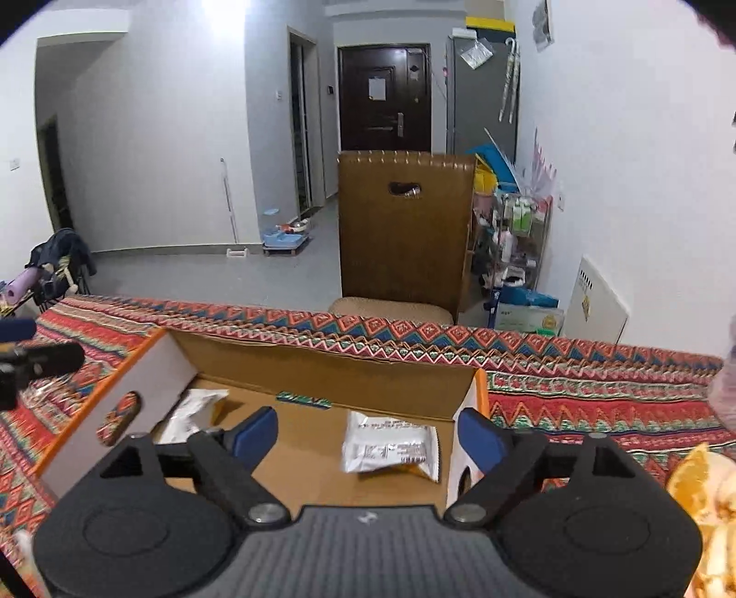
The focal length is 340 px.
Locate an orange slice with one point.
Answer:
[695,474]

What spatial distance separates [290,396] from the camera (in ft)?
1.091

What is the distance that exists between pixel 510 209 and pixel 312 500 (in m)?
1.652

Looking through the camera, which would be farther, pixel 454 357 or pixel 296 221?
pixel 296 221

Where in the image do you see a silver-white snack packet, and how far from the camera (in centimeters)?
(391, 446), 26.6 centimeters

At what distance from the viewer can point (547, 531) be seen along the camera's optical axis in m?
0.046

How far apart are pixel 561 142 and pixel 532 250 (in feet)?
2.030

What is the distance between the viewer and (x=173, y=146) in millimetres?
2211

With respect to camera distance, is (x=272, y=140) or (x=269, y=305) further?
(x=272, y=140)

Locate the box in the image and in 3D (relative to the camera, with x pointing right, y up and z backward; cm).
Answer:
(479, 391), at (8.3, -4.5, -24.9)

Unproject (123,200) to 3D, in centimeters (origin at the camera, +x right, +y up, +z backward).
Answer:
(-245.0, 131.4, -256.6)

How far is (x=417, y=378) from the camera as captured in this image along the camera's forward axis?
0.289 meters

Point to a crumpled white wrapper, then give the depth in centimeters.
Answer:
[191, 410], 29.5 centimeters

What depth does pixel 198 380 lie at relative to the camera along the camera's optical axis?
35.6 centimetres

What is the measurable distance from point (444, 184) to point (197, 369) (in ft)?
2.605

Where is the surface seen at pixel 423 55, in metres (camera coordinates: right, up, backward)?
(0.665, 3.403, -3.154)

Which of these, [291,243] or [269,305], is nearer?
[269,305]

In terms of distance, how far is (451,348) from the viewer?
0.402m

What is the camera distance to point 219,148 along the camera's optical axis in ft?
7.234

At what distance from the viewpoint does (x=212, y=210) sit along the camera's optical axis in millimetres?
2520

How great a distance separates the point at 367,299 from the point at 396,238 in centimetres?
20.8
